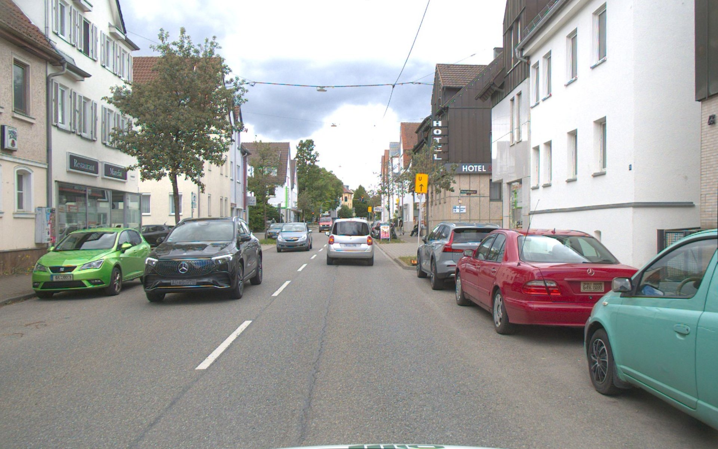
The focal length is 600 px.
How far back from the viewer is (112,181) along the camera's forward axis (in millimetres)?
23732

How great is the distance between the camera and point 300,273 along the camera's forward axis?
17.9 metres

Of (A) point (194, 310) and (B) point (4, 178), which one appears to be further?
(B) point (4, 178)

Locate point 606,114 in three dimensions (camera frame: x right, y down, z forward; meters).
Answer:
(6.15, -2.58, 15.35)

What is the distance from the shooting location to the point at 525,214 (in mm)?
22174

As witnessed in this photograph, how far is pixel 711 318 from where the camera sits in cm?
393

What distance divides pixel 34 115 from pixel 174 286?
9637 millimetres

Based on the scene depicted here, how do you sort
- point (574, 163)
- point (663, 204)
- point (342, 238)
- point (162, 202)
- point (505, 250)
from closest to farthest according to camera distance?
point (505, 250), point (663, 204), point (574, 163), point (342, 238), point (162, 202)

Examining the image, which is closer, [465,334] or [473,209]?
[465,334]

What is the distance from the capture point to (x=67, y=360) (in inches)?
275

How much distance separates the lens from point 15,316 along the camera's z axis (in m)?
10.8

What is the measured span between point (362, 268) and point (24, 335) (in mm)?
12403

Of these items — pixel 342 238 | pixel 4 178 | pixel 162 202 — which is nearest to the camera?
pixel 4 178

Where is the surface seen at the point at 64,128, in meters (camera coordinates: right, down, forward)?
(-9.91, -2.90, 19.93)

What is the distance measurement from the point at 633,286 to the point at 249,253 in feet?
30.4

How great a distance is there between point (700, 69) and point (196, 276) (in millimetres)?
10177

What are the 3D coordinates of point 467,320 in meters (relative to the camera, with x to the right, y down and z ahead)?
(1.64, 1.51, 9.62)

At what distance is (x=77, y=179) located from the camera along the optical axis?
20.8 meters

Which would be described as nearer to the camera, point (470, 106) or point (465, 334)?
point (465, 334)

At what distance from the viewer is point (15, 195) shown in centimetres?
1682

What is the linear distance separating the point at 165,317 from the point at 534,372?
6448mm

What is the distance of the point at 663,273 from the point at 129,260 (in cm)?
1217

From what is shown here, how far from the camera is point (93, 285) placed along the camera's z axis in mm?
12584
